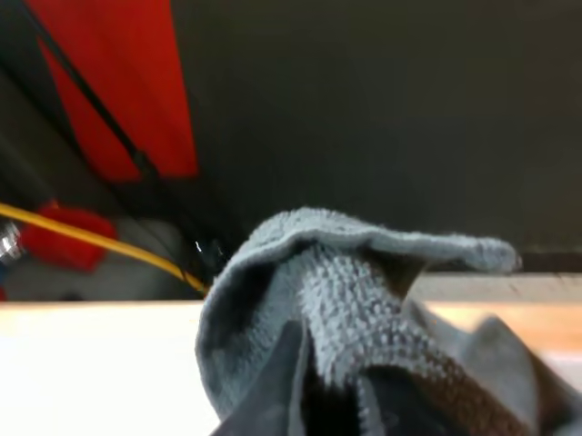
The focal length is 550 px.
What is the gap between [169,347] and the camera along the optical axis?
619 millimetres

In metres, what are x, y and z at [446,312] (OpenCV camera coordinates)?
(0.143, 0.083, 0.530)

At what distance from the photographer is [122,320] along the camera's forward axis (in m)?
0.672

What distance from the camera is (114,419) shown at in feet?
1.913

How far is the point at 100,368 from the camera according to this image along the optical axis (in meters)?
0.632

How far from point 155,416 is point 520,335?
36.3 centimetres

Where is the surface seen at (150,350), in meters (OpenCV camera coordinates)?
(-0.165, 0.139, 0.625)

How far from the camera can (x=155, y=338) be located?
63.5cm

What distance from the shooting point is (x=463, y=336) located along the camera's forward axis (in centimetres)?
47.1

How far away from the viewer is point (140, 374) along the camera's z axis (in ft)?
1.994

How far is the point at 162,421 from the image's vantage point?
0.562 m

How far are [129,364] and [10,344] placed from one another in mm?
197

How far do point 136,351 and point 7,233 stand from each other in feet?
2.769

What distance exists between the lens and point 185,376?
1.923ft

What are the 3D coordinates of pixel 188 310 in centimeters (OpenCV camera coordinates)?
(-12.6, 9.7, 64.5)
